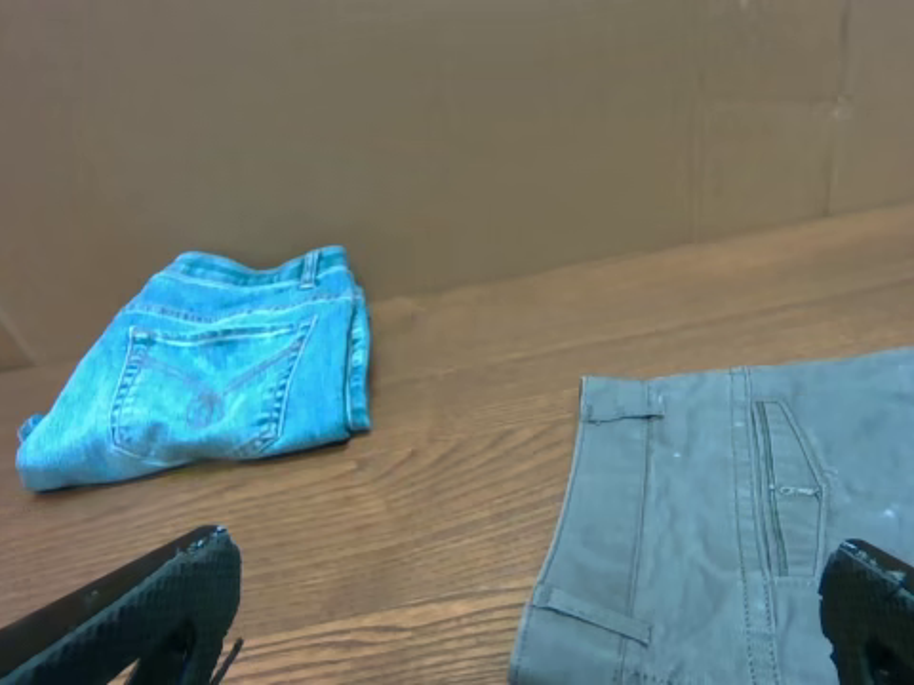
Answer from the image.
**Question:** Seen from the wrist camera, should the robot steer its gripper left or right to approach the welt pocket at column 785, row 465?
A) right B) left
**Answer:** A)

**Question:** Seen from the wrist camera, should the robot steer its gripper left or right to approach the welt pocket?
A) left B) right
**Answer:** B)

